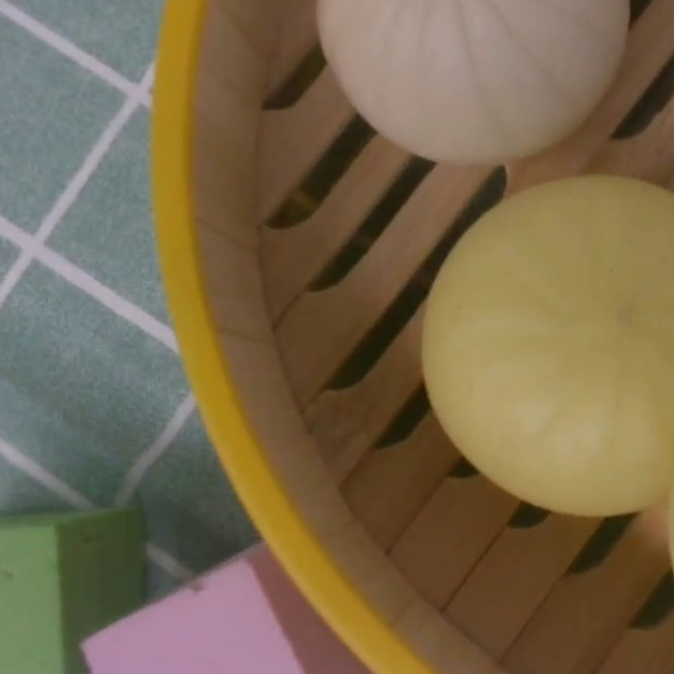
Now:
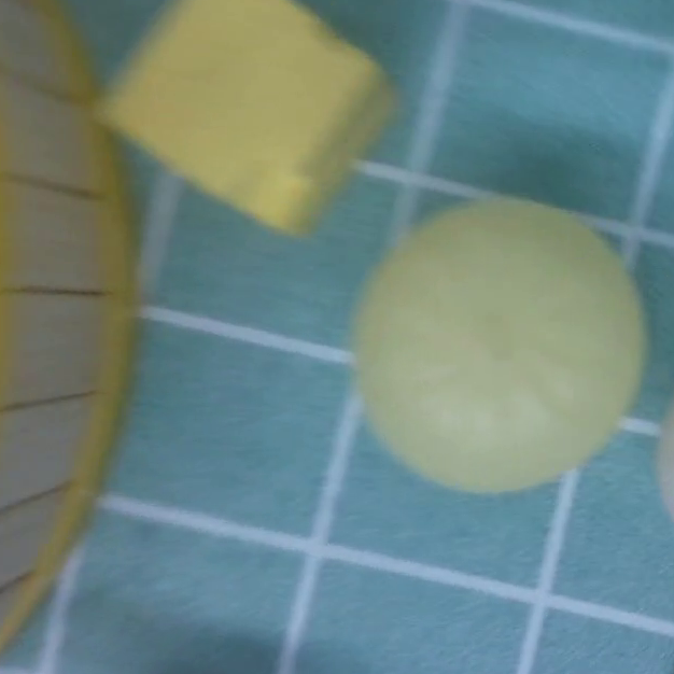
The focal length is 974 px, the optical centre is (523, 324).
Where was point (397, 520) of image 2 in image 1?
out of view
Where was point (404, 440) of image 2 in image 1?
out of view
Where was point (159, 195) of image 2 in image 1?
out of view
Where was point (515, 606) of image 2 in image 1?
out of view
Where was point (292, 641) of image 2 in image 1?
out of view
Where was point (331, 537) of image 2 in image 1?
out of view
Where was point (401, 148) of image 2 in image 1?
out of view
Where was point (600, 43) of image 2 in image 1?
out of view
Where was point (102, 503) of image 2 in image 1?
out of view
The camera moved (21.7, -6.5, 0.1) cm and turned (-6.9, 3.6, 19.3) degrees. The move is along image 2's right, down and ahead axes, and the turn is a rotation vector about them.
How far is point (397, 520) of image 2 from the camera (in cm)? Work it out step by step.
Match in image 1: out of view, so can't triangulate
Estimated depth ≈ 20.1 cm
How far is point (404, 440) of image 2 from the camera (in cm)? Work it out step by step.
Match in image 1: out of view, so can't triangulate
Estimated depth ≈ 17.5 cm
